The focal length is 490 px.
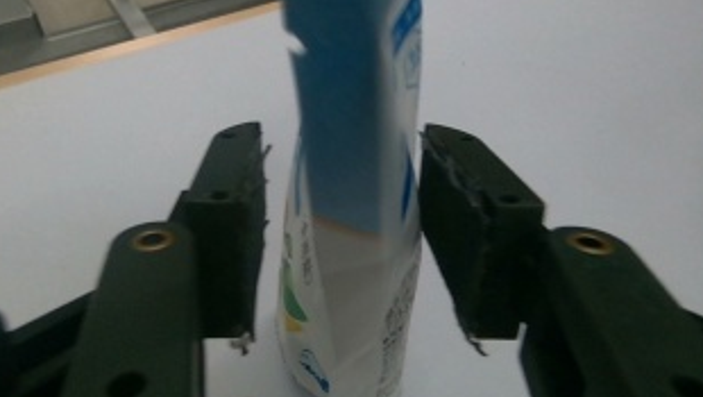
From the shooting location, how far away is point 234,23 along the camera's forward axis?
0.368 metres

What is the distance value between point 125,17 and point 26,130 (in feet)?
4.756

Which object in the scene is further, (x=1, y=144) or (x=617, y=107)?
(x=617, y=107)

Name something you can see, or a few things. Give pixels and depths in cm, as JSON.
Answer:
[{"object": "pouch", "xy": [352, 75], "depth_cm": 7.4}]

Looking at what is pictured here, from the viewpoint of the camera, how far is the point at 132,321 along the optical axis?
59mm

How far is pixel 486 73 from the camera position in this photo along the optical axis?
35.3 cm

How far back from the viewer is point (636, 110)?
1.120 feet

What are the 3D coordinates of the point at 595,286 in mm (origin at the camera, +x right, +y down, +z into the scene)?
(32, 12, 68)

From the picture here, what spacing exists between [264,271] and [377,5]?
17.5 centimetres

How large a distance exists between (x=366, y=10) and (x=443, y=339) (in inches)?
6.91

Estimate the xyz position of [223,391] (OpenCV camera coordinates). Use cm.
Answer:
(-5.0, 7.5, 19.1)

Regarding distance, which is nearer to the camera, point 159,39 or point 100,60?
point 100,60

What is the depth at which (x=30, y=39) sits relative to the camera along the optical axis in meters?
1.408

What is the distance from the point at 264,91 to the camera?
0.314 meters

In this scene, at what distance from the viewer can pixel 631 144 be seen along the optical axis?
31.7 cm

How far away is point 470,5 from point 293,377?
345mm

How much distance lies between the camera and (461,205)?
3.55 inches

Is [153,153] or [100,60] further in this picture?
[100,60]
